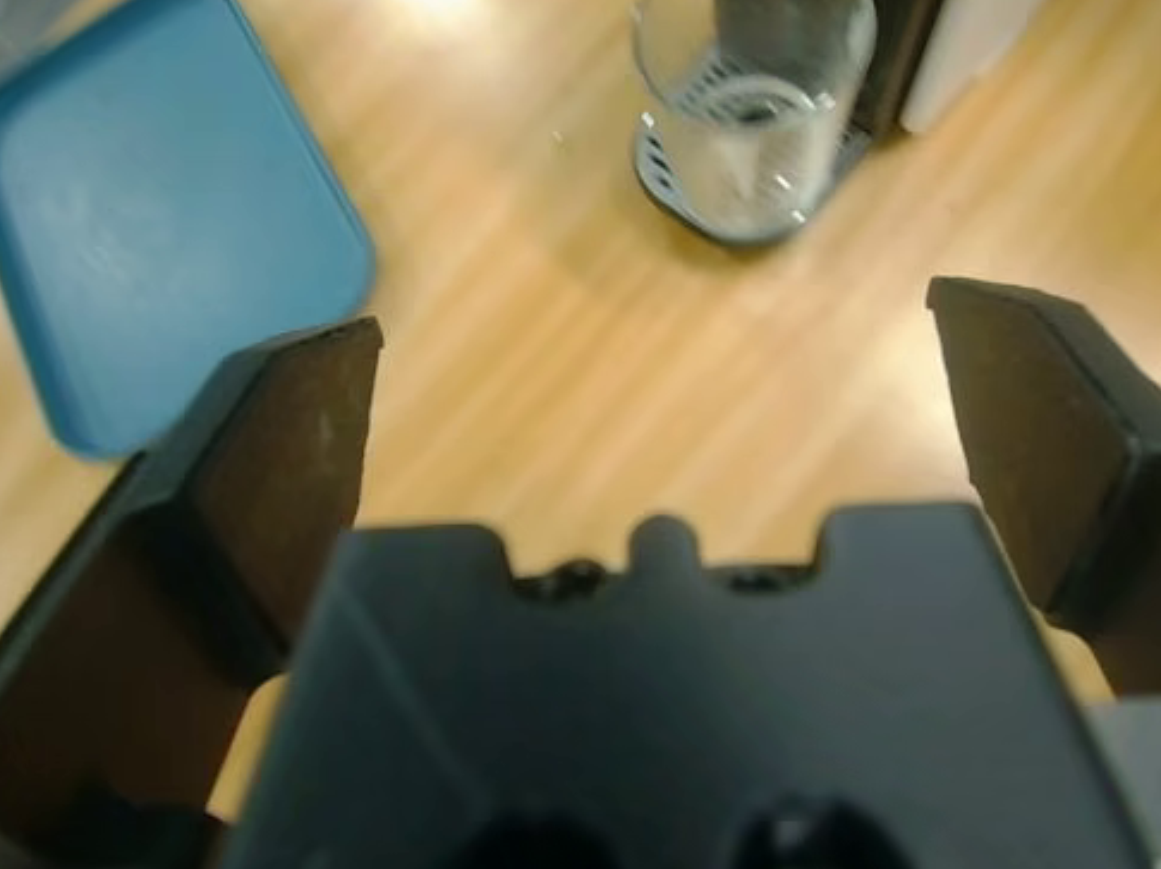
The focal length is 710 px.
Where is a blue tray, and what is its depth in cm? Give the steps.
Position in the image: (142, 204)
Endpoints: (5, 299), (305, 124)
Size in the image = √((305 − 5)² + (299 − 124)²) = 347 px
Physical size ≈ 17.0 cm
Depth = focal length × physical size / size in the image = 710 × 17.0 / 347 = 34.8 cm
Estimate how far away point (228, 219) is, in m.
0.347
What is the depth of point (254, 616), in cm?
8.2
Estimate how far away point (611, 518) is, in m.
0.295
